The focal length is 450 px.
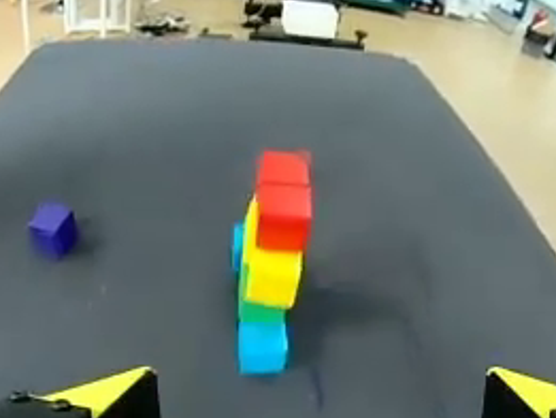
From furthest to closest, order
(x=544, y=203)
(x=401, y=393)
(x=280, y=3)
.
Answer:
1. (x=280, y=3)
2. (x=544, y=203)
3. (x=401, y=393)

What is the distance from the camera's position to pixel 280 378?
29.7 cm

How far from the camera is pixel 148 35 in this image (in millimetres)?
2755

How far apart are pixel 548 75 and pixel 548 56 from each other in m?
0.58

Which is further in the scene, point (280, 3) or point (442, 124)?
point (280, 3)

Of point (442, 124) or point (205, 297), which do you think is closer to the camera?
point (205, 297)

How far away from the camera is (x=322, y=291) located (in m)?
0.36

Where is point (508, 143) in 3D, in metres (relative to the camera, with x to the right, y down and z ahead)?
(1.229, -0.360, 2.191)

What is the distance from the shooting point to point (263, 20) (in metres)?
3.08

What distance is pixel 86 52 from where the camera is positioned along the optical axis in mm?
663

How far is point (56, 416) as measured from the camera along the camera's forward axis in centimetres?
7.0

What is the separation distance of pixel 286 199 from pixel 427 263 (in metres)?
0.20

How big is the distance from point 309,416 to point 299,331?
70 millimetres

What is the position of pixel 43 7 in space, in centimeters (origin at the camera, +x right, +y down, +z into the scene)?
(-204.4, -168.9, 319.1)

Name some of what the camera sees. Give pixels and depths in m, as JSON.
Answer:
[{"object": "purple cube", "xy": [52, 227], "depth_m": 0.340}]

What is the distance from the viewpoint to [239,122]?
1.776ft

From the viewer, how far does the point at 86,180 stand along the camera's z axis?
0.43 metres

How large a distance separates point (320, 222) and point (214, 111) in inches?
8.79
